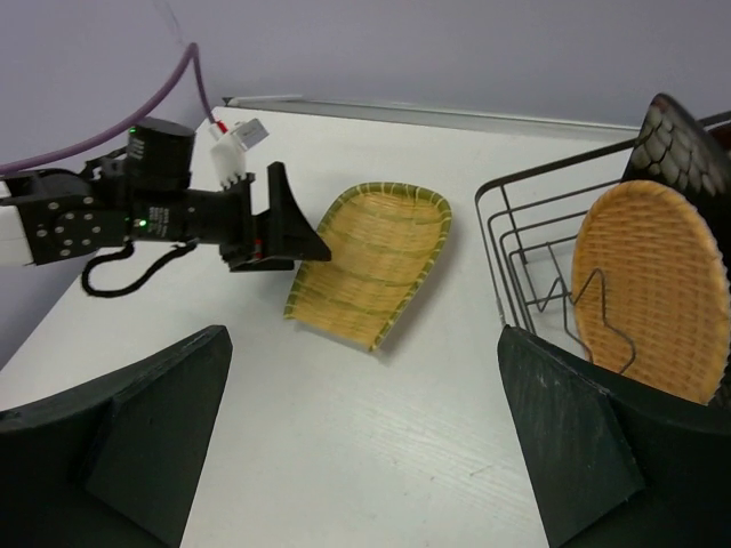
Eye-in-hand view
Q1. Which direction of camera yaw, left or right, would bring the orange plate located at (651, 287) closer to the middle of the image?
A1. right

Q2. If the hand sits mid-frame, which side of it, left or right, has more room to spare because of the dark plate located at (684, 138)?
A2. left

